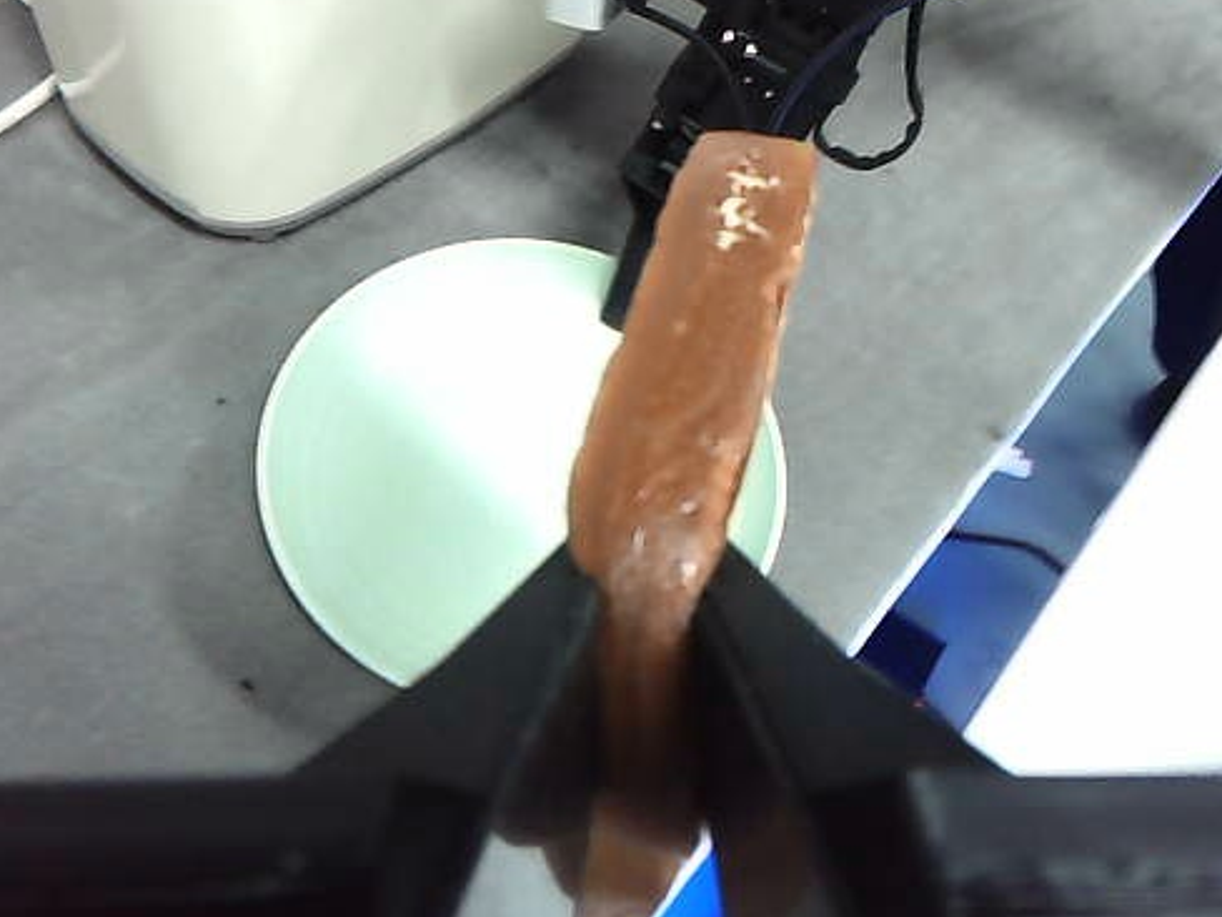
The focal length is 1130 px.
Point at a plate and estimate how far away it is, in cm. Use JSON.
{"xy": [426, 452], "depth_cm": 46.5}
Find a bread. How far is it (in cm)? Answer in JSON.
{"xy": [689, 352], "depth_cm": 11.5}
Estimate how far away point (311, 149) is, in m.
0.485
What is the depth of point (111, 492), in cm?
44.1
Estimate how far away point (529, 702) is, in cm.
8.9
